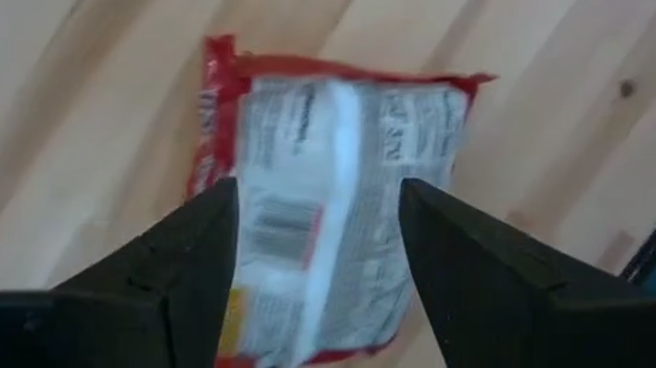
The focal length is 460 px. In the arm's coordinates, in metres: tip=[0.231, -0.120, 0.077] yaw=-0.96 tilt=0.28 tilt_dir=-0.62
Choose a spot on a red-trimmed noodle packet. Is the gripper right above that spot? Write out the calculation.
Red-trimmed noodle packet: at (323, 128)
Going straight down, the gripper lands at: (265, 131)
Error right in the picture ≈ 0.020 m
Error up in the picture ≈ 0.001 m
Picture right, in the arm's axes = (cos(yaw), sin(yaw)) = (cos(-0.96), sin(-0.96)) = (0.574, -0.819)
Picture up, in the arm's axes = (-sin(yaw), cos(yaw)) = (0.819, 0.574)
Move = error right × picture right + error up × picture up = 0.020 × (0.574, -0.819) + 0.001 × (0.819, 0.574) = (0.012, -0.016) m
Target = tip + move = (0.231, -0.120) + (0.012, -0.016) = (0.243, -0.136) m
Length of the move = √(0.012² + (-0.016)²) = 0.02000 m
Lined up (within 0.02 m)? 0.02000 ≥ 0.02, so no
